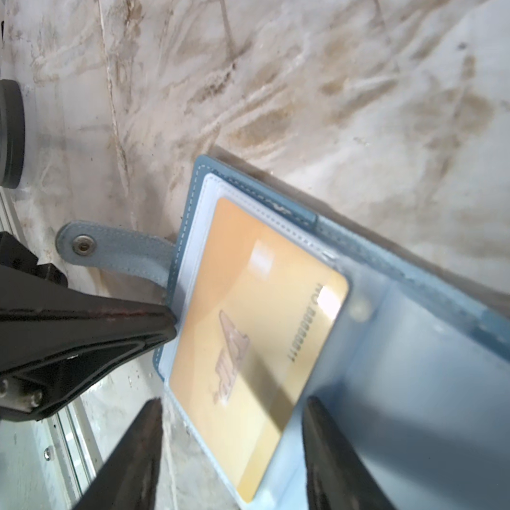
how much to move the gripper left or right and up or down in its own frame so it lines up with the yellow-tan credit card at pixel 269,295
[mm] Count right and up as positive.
(13, 26)

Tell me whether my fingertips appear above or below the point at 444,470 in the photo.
above

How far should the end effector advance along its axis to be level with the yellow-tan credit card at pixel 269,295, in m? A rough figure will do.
0.02

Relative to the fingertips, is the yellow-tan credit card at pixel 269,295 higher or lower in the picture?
higher

